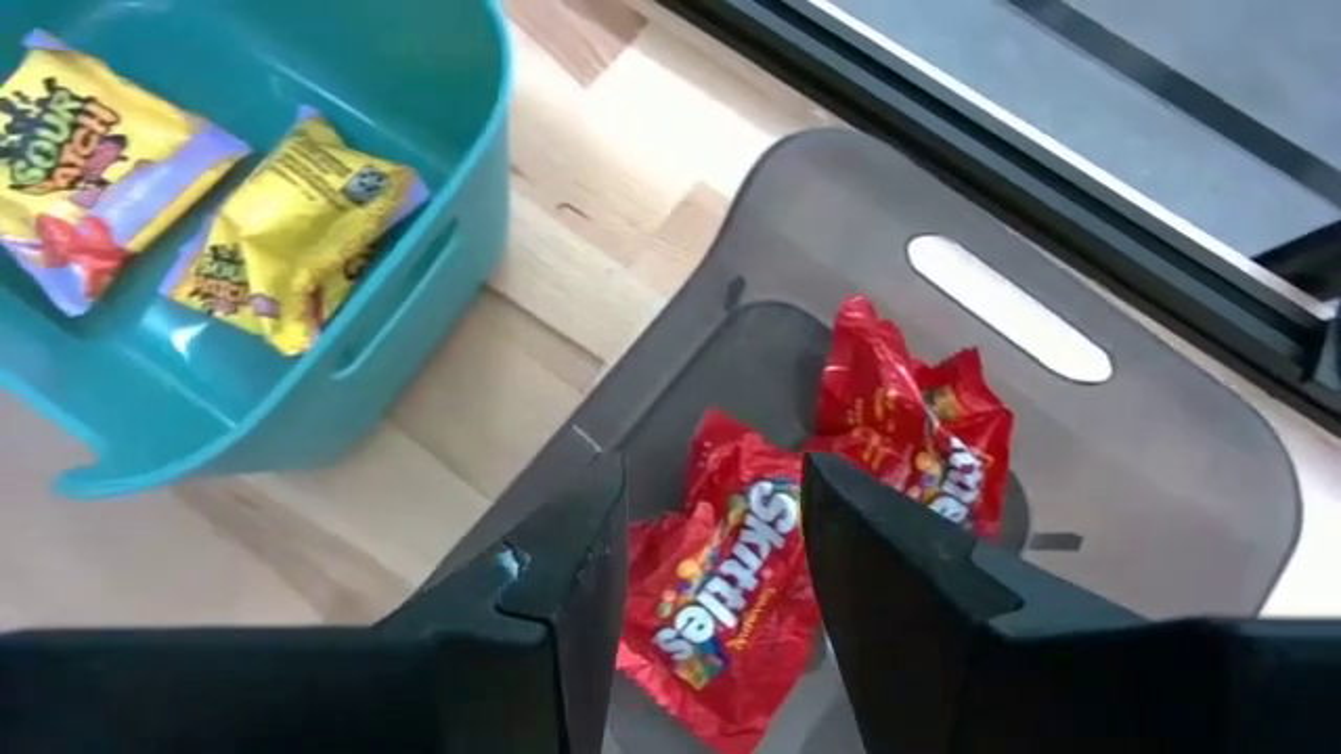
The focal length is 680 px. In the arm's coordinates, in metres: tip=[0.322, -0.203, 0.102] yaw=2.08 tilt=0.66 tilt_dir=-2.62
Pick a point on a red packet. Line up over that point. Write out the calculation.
Red packet: pixel (723, 574)
Where the gripper would land: (704, 531)
Error right in the picture ≈ 0.006 m
Error up in the picture ≈ -0.012 m
Picture right, in the arm's axes = (cos(yaw), sin(yaw)) = (cos(2.08), sin(2.08)) = (-0.487, 0.873)
Picture up, in the arm's axes = (-sin(yaw), cos(yaw)) = (-0.873, -0.487)
Move = error right × picture right + error up × picture up = 0.006 × (-0.487, 0.873) + (-0.012) × (-0.873, -0.487) = (0.008, 0.011) m
New position = tip + move = (0.322, -0.203) + (0.008, 0.011) = (0.330, -0.192) m
Distance to move = √(0.008² + 0.011²) = 0.014 m
Lined up to begin with (within 0.02 m)? 0.014 < 0.02, so yes
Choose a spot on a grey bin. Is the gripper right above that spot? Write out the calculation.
Grey bin: pixel (1174, 451)
Where the gripper would land: (704, 531)
Error right in the picture ≈ 0.119 m
Error up in the picture ≈ 0.018 m
Picture right, in the arm's axes = (cos(yaw), sin(yaw)) = (cos(2.08), sin(2.08)) = (-0.487, 0.873)
Picture up, in the arm's axes = (-sin(yaw), cos(yaw)) = (-0.873, -0.487)
Move = error right × picture right + error up × picture up = 0.119 × (-0.487, 0.873) + 0.018 × (-0.873, -0.487) = (-0.074, 0.095) m
New position = tip + move = (0.322, -0.203) + (-0.074, 0.095) = (0.248, -0.108) m
Distance to move = √((-0.074)² + 0.095²) = 0.120 m
Lined up (within 0.02 m)? 0.120 ≥ 0.02, so no
